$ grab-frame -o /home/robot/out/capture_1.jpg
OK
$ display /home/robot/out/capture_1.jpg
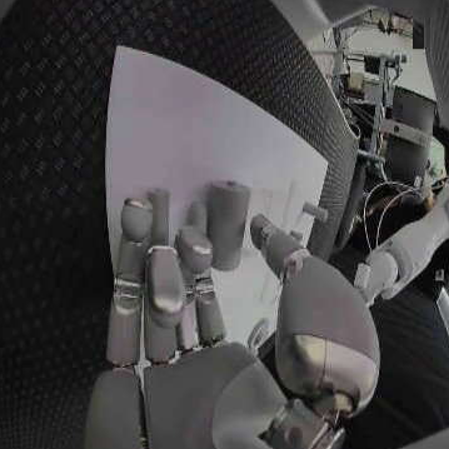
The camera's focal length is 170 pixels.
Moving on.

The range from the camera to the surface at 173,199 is 12 cm.
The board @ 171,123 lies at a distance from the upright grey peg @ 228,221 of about 7 cm.
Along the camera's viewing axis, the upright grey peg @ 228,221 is 13 cm out.
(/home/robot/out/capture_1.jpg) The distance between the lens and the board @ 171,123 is 11 cm.
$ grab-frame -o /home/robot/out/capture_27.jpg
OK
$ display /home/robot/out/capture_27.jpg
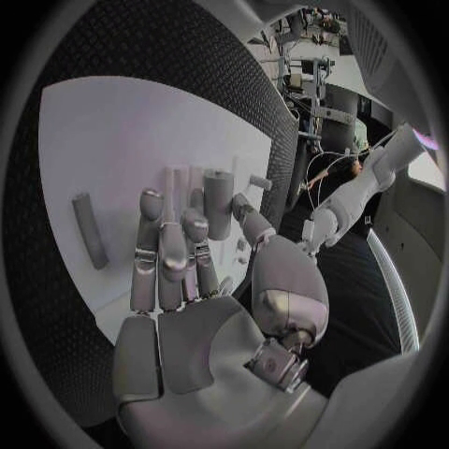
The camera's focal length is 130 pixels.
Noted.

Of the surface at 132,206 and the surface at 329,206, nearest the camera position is the surface at 132,206.
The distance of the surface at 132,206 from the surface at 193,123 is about 9 cm.
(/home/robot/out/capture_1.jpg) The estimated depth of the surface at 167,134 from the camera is 11 cm.
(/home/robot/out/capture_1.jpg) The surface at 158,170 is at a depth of 11 cm.
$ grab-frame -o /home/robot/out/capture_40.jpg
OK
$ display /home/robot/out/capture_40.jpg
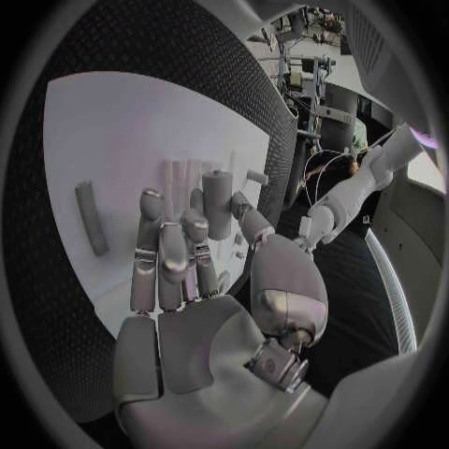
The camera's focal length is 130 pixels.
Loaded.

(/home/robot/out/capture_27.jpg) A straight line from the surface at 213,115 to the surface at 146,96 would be 8 cm long.
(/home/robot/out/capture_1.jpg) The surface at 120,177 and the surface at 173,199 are 4 cm apart.
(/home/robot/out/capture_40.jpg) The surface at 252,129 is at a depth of 22 cm.
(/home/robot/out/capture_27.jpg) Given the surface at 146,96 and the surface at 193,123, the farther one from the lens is the surface at 193,123.
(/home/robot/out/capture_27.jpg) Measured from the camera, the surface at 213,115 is 13 cm away.
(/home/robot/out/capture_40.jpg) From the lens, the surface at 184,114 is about 11 cm away.
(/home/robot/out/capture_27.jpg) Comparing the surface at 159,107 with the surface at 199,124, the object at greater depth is the surface at 199,124.
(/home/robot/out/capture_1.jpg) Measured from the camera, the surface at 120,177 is 9 cm away.
